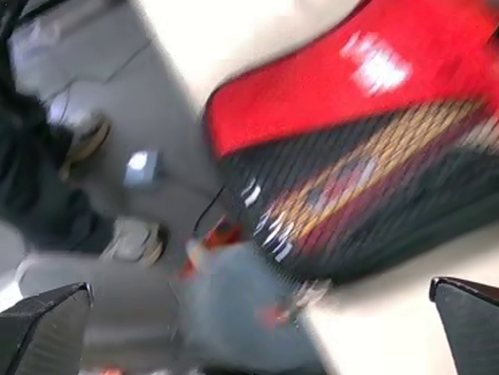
The white logo measures 22 mm across.
The white logo is at a depth of 231 mm.
